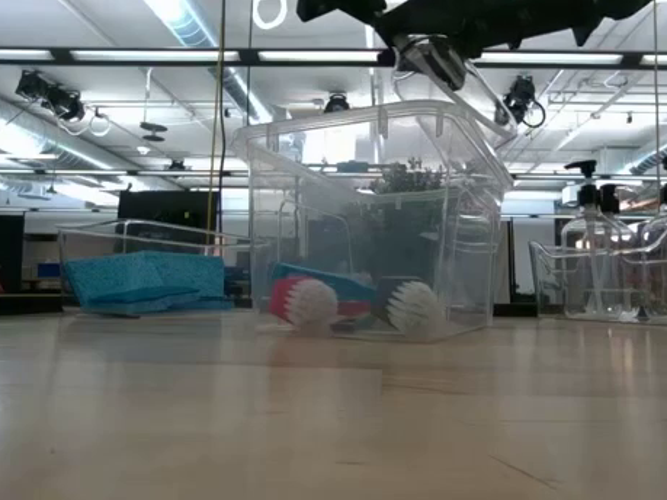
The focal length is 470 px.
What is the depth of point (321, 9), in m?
0.56
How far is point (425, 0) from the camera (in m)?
0.44
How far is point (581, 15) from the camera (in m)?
0.47
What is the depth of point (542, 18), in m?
0.46
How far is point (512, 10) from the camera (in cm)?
45.3
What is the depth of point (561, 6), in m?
0.46
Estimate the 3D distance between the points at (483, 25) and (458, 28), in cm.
3.5
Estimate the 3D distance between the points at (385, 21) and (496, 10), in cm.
10.6
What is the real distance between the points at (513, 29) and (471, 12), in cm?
7.3
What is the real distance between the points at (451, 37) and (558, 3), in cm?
10.6
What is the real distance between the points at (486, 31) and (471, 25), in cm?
3.2
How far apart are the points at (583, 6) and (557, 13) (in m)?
0.03
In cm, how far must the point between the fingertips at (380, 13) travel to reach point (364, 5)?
2.3
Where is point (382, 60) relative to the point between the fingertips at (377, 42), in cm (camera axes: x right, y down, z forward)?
0.6, 0.8, 2.5
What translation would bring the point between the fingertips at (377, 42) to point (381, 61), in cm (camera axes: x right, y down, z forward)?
0.4, 1.0, 2.5
